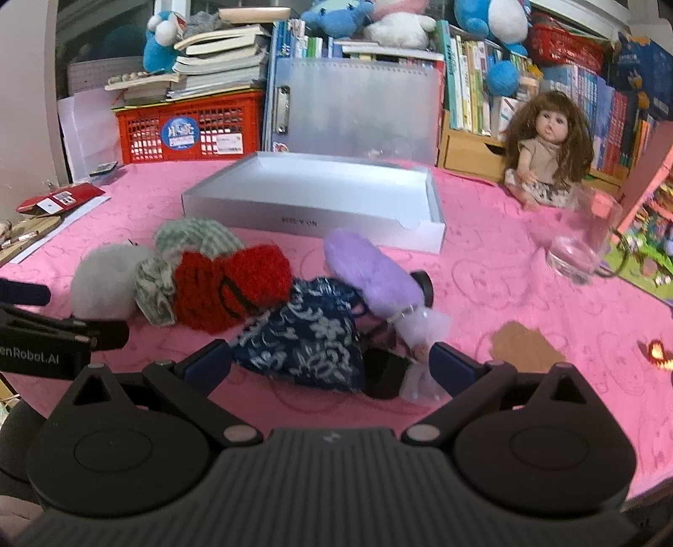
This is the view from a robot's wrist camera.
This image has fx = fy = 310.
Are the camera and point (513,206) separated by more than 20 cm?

Yes.

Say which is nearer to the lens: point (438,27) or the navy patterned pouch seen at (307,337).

The navy patterned pouch seen at (307,337).

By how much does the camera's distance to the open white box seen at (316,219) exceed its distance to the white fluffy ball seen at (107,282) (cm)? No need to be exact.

13 cm.

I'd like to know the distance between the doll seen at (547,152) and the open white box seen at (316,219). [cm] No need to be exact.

48 cm.

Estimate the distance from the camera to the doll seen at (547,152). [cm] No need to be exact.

46 cm.

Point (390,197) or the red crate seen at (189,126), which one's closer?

Point (390,197).

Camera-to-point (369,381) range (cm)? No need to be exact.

18 cm.

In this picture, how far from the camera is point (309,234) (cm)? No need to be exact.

33 cm.

